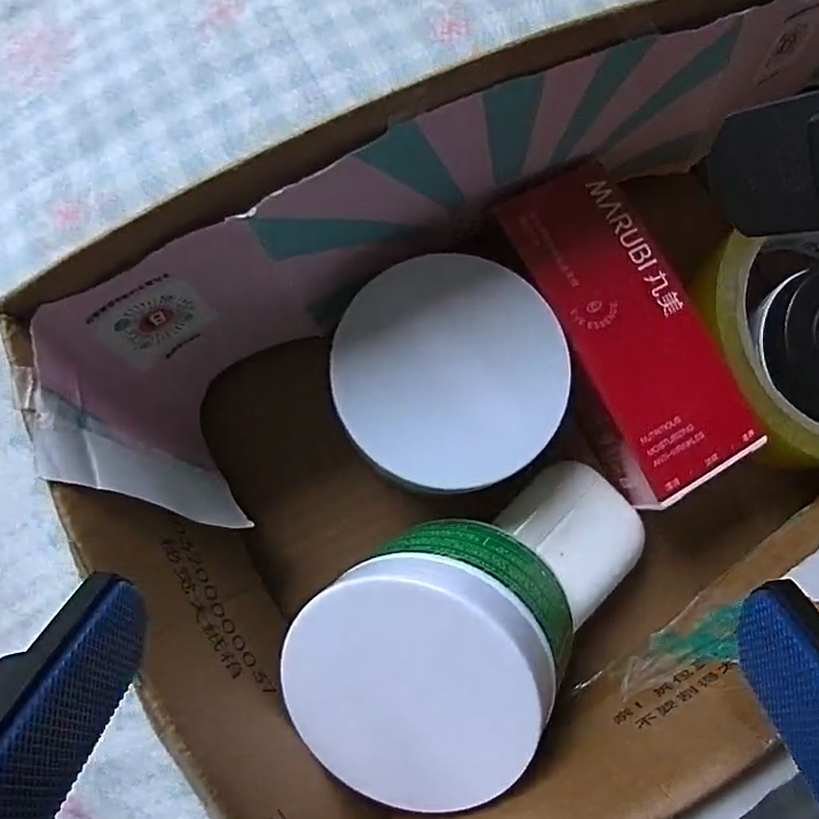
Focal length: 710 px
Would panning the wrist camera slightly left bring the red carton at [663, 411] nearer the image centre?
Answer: no
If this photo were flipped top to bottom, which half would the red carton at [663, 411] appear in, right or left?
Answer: right
